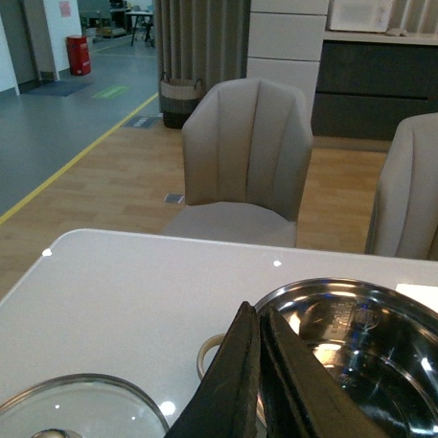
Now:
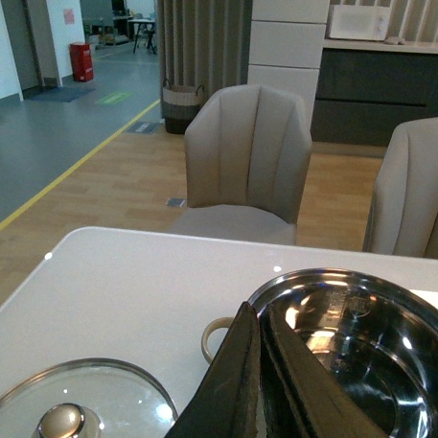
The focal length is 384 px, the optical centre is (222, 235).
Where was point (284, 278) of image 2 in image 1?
[287, 288]
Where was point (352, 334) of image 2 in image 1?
[360, 347]
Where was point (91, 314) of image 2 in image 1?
[82, 324]
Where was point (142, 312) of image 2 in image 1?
[136, 321]
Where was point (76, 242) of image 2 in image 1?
[68, 246]
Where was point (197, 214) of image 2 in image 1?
[195, 212]
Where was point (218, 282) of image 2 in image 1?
[216, 287]
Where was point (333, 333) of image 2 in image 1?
[339, 346]
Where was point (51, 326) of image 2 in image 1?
[40, 337]
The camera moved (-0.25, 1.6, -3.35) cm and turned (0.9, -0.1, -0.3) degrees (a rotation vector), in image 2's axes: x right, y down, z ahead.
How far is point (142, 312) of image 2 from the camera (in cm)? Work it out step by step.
In image 1: (136, 321)
Lens distortion: small
With the camera's turn undone = (136, 321) rotated by (-0.9, 0.1, 0.3) degrees = (136, 327)
Disparity in y = 327 − 312 = 15 px
Pixels from centre = 327 − 235 = 92 px
Depth = (focal length × move down − pixels from centre × move ahead) / disparity = (384 × 1.6 − 92 × (-3.35)) / 15 = (614.4 − (-308.2)) / 15 = 922.6 / 15 = 61.5 cm
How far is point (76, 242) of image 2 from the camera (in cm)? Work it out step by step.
In image 1: (68, 246)
Lens distortion: small
With the camera's turn undone = (68, 246) rotated by (-0.9, 0.1, 0.3) degrees = (69, 251)
Disparity in y = 251 − 242 = 9 px, too small to triangulate
Estimated depth ≈ 79.9 cm
